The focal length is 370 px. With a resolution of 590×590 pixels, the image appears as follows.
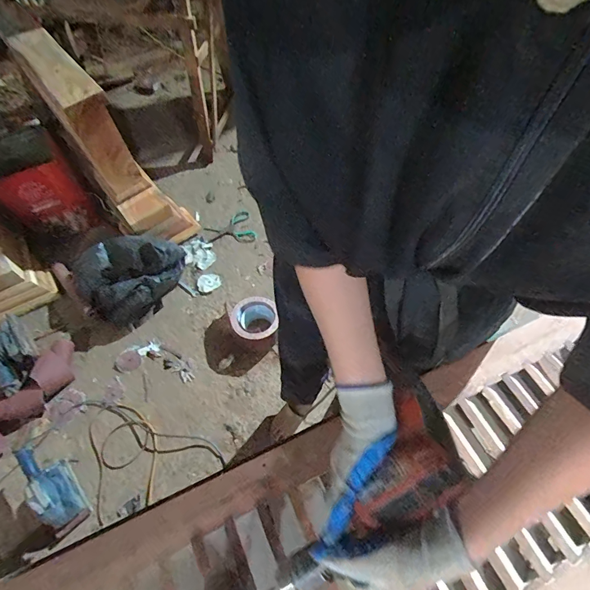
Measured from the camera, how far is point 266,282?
1.511 m

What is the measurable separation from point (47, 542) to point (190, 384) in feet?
1.916

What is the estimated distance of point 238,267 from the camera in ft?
5.096

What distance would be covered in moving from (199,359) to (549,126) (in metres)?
1.309

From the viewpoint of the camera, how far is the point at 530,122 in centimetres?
15.7

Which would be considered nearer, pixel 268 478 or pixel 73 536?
pixel 268 478

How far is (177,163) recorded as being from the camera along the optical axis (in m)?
2.007

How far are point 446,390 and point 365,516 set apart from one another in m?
0.259

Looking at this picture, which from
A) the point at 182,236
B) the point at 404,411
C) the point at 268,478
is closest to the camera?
the point at 404,411

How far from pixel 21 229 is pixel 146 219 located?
50.3 cm

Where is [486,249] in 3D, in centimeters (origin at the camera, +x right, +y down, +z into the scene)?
(11.8, -2.8, 22.5)

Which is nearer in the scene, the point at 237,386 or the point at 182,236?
the point at 237,386

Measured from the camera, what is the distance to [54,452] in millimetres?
1176

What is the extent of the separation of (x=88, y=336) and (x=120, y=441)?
0.422m

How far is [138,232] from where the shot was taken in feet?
4.843

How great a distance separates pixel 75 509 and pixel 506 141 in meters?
1.314

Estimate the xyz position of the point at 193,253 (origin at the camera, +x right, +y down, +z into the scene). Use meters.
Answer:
(-0.435, -0.177, 1.567)

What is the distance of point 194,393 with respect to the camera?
1.283m

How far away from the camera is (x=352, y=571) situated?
0.338 metres

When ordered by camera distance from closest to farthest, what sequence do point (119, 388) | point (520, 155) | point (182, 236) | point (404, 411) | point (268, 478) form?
point (520, 155), point (404, 411), point (268, 478), point (119, 388), point (182, 236)

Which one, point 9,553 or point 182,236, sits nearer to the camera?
point 9,553

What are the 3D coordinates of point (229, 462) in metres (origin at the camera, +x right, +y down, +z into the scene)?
(-0.207, 0.530, 1.158)

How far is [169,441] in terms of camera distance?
1189mm
